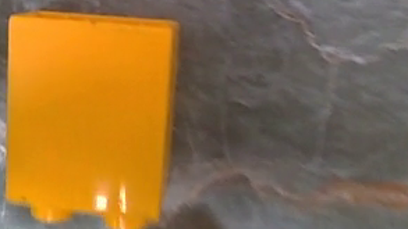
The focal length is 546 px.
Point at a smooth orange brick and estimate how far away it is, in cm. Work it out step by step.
Position in the image: (91, 117)
Edge pixels: (82, 213), (94, 16)
Span in the image = √((94 - 82)² + (213 - 16)²) = 197 px
True span ≈ 3.9 cm
Depth = focal length · true span / span in the image = 546 · 3.9 / 197 = 10.8 cm
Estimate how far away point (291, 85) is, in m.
0.113
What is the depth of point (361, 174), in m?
0.113
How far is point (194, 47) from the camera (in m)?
0.114
